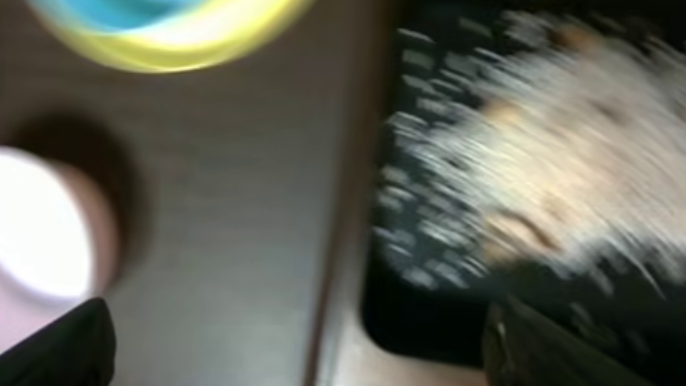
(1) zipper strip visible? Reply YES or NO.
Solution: NO
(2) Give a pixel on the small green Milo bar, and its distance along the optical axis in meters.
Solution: This photo doesn't show any small green Milo bar.
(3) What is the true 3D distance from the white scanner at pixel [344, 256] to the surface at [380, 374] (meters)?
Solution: I can't see the white scanner here.
